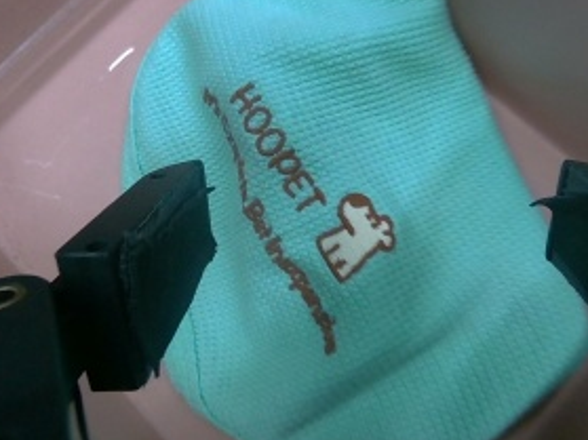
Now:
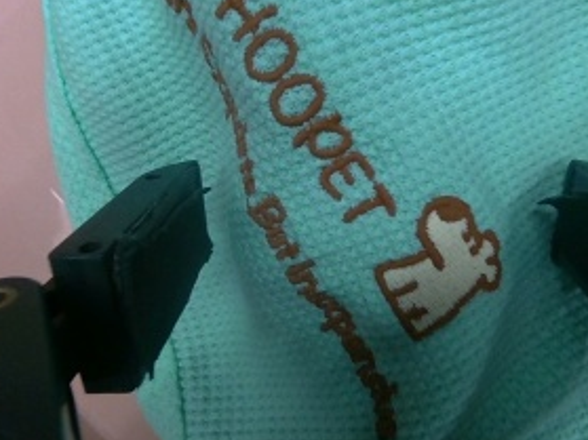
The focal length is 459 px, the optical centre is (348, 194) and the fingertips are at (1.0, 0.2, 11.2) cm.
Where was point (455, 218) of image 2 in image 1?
[360, 206]
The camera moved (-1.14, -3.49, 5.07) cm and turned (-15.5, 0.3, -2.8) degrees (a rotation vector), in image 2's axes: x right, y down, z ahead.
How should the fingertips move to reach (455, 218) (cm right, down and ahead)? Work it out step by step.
Same point in image 1: (360, 206)
Lens distortion: small
Corrected for the turn = (360, 206) rotated by (15.5, -0.3, 2.8) degrees = (360, 80)
Disparity in y = 80 − 218 = -138 px
Pixels from centre = 80 − 194 = -114 px
Depth = (focal length × move down − pixels from centre × move ahead) / disparity = (459 × (-3.49) − (-114) × 5.07) / (-138) = (-1601.91 − (-577.98)) / (-138) = -1023.93 / (-138) = 7.4 cm
Right of the camera = (x − centre x) × depth / focal length = (455 − 348) × 7.4 / 459 = 1.7 cm
Down from the camera = (y − centre y) × depth / focal length = (218 − 194) × 7.4 / 459 = 0.4 cm
Offset = (right, down, depth) − fingertips = (1.7, 0.4, 7.4) − (1.0, 0.2, 11.2) = (0.7, 0.2, -3.8) cm
Between the fingers? maybe
